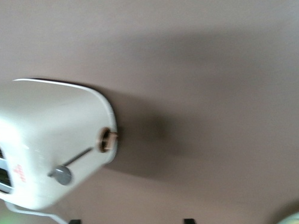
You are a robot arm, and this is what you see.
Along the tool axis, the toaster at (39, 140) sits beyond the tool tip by 0.100 metres.
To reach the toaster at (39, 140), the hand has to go left.
